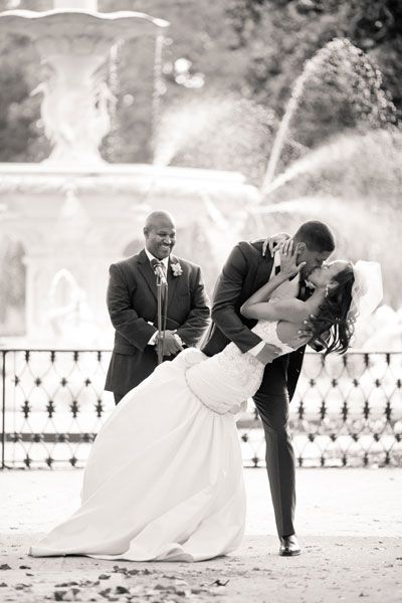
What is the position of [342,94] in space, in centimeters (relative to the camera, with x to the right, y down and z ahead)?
(265, -387, 3005)

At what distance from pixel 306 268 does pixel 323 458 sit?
507 cm

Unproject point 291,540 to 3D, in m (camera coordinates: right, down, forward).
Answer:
(0.49, 1.29, 8.69)

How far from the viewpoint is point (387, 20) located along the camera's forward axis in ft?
92.3

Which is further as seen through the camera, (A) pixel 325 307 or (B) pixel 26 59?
(B) pixel 26 59

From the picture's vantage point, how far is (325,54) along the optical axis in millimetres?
29859

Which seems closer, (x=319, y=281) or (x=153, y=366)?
(x=319, y=281)

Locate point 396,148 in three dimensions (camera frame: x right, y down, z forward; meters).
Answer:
(3.41, -2.67, 27.94)

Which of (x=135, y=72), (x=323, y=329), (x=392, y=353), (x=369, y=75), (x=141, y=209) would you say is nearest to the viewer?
(x=323, y=329)

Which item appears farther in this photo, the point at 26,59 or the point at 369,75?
the point at 26,59

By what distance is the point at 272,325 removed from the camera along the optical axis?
8.62 meters

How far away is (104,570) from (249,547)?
3.68 ft

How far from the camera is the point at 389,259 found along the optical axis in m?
35.3

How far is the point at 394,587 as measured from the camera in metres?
7.70

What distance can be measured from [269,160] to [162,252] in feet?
75.6

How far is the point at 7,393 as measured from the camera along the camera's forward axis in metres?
18.8

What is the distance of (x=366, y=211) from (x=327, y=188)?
3.74 ft

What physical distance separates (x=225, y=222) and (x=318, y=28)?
11.2 m

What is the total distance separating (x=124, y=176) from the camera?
19422 millimetres

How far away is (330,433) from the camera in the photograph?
1520 cm

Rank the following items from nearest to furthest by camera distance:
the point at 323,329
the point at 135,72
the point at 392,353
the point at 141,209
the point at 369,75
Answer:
the point at 323,329
the point at 392,353
the point at 141,209
the point at 369,75
the point at 135,72

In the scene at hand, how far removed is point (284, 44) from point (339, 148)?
241cm

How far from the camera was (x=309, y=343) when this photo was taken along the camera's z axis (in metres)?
8.66
